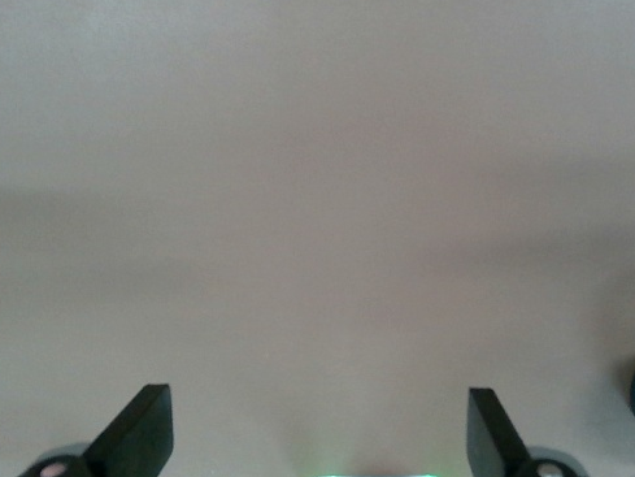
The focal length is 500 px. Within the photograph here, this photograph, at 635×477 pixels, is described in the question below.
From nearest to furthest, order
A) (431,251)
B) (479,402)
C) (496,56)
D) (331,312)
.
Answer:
(479,402) < (496,56) < (431,251) < (331,312)

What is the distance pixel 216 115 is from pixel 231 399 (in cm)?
36.4

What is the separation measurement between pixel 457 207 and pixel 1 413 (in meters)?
0.658

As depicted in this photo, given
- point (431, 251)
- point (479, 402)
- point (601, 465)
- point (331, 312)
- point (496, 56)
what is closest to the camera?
point (479, 402)

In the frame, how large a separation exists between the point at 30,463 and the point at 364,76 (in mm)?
693

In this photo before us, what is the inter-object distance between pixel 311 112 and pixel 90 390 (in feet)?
1.533

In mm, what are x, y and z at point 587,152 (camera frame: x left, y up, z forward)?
(-292, 93, 517)

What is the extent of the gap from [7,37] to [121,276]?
0.930 feet

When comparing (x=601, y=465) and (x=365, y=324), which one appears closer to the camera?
(x=365, y=324)

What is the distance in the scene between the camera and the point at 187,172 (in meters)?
0.570

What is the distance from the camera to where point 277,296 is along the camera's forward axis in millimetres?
613

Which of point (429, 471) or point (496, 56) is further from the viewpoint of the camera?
point (429, 471)

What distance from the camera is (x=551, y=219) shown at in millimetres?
546

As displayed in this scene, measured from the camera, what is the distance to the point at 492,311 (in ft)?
1.943

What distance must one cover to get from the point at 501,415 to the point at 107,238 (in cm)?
56.4

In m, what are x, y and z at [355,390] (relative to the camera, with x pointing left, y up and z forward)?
(-0.049, -0.194, 0.650)

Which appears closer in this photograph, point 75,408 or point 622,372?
point 622,372

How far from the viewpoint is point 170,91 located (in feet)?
1.773

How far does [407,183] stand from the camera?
21.62 inches

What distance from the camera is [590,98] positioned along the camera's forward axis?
49.8 centimetres

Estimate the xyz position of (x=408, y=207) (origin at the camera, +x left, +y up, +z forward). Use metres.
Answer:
(-0.103, 0.035, 0.558)

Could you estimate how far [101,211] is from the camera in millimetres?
597

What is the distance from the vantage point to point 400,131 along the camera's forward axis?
1.740ft
